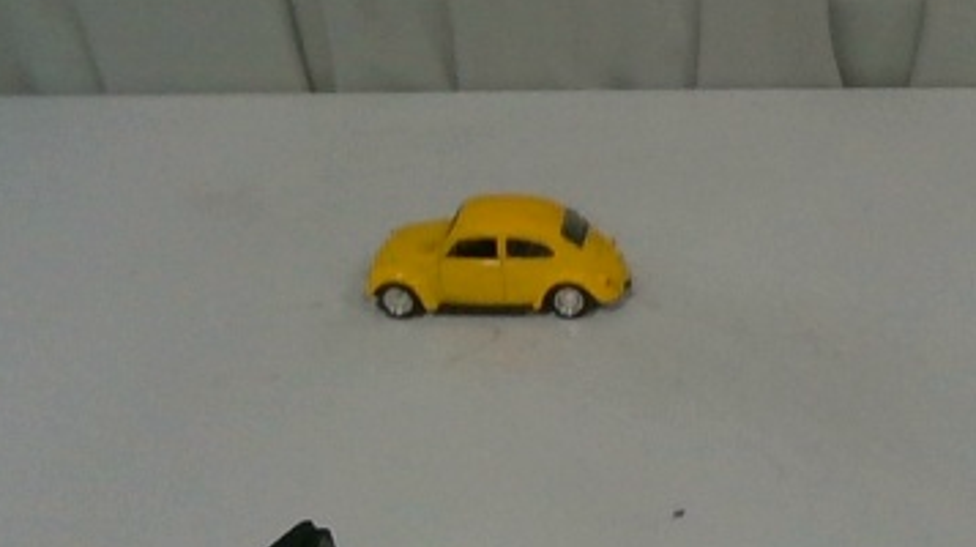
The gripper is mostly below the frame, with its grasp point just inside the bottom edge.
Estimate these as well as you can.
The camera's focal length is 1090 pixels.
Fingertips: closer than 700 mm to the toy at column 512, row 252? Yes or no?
Yes

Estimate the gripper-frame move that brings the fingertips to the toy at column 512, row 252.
Left by 65 mm; down by 150 mm; forward by 333 mm

